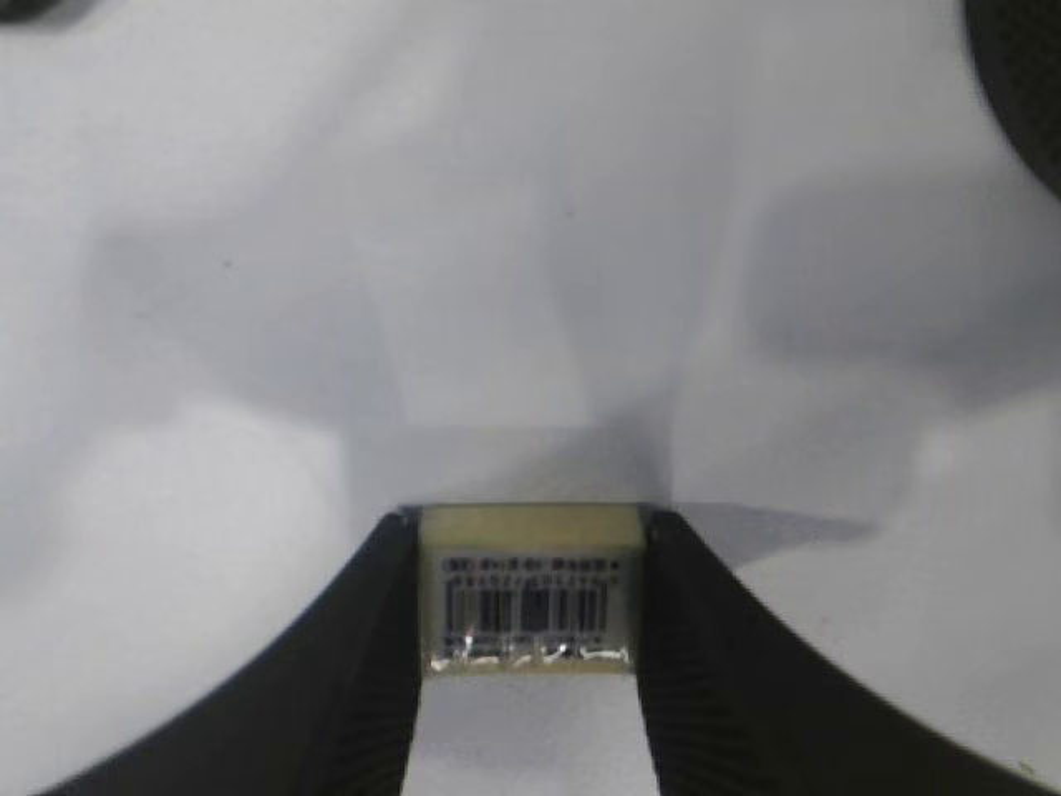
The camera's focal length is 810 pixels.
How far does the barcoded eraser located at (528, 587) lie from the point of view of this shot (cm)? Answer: 11.0cm
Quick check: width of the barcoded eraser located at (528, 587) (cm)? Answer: 3.0cm
